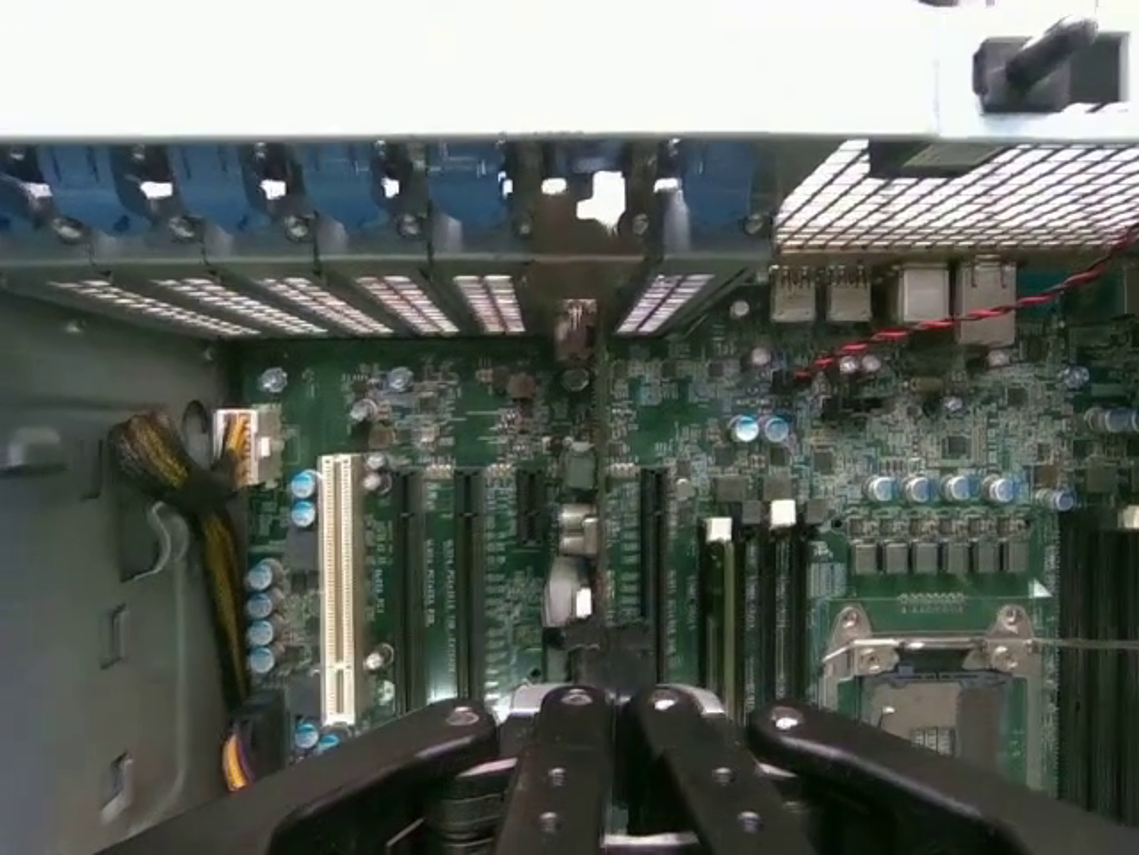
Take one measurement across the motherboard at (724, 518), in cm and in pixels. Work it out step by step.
True size ~ 28.0 cm
Edge pixels: (250, 497), (1079, 534)
Size in pixels = sqrt((1079 - 250)**2 + (534 - 497)**2) = 830 px
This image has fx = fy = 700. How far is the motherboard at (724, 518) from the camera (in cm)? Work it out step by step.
Distance from the camera = focal length * true size / size in pixels = 700 * 28.0 / 830 = 23.6 cm
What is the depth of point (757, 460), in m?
0.24
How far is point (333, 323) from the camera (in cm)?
19.9
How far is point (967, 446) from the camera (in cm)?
23.7
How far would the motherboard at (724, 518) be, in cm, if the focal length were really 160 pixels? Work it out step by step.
Distance from the camera = focal length * true size / size in pixels = 160 * 28.0 / 830 = 5.4 cm
